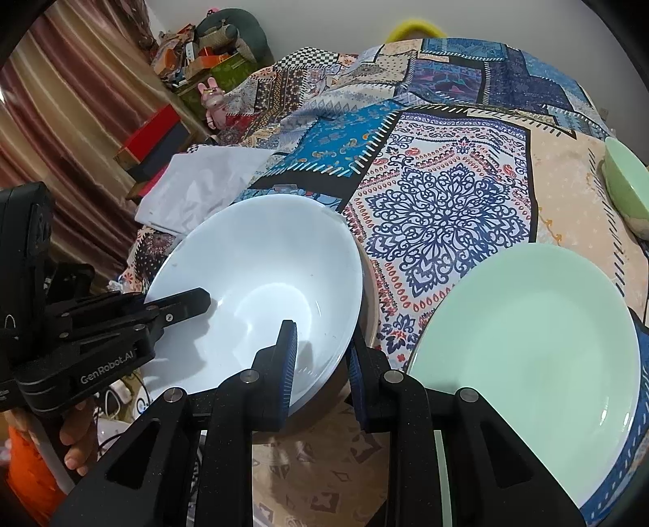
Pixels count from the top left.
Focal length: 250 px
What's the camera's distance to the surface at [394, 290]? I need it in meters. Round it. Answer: around 0.17 meters
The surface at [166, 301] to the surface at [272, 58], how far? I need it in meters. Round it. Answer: around 1.75 meters
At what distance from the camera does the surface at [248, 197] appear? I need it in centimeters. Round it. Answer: around 30 centimeters
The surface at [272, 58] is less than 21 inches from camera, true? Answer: no
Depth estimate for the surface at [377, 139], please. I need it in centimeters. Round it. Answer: around 26 centimeters
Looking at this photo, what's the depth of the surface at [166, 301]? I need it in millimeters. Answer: around 139 millimeters
